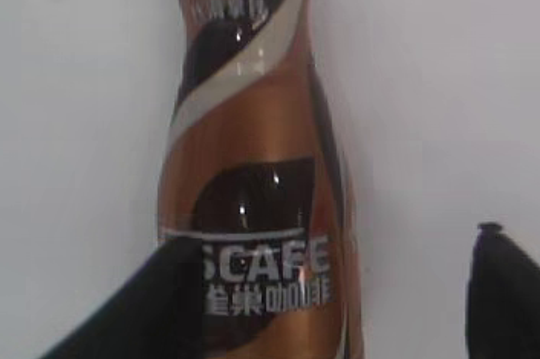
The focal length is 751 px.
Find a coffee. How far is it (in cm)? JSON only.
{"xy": [260, 225], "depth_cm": 19.5}
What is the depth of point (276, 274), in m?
0.195
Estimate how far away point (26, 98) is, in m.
0.245
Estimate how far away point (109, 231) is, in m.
0.249
